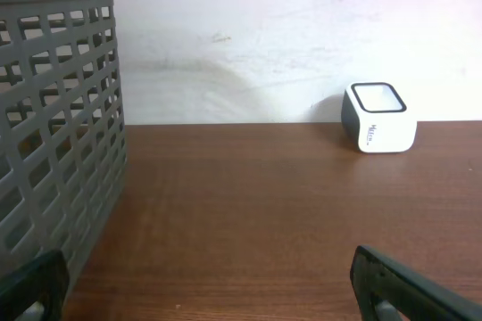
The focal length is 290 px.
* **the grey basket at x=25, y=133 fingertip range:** 15.0 cm.
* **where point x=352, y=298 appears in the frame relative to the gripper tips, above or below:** Below.
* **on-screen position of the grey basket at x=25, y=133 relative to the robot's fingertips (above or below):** Above.
